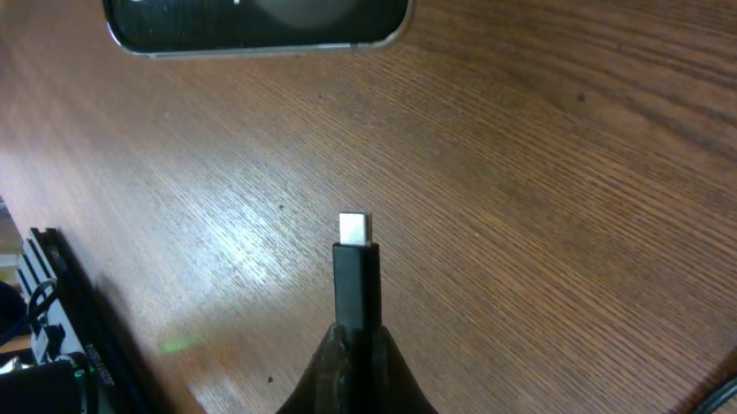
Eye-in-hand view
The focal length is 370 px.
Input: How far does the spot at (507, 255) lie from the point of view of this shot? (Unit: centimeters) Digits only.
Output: 16.4
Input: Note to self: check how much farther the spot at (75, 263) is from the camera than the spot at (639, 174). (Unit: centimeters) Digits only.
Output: 23.2
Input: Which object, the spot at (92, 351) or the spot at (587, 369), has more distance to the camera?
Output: spot at (92, 351)
